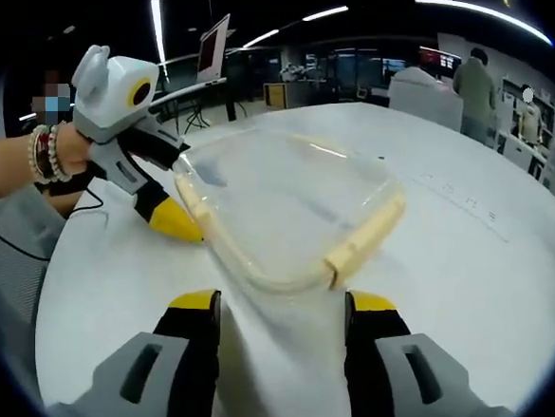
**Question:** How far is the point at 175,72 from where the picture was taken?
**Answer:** approx. 413.9 centimeters

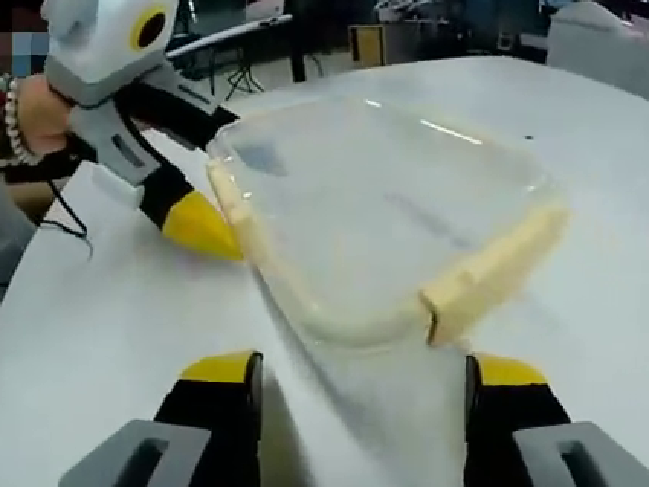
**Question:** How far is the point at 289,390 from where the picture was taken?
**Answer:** approx. 12.7 centimeters

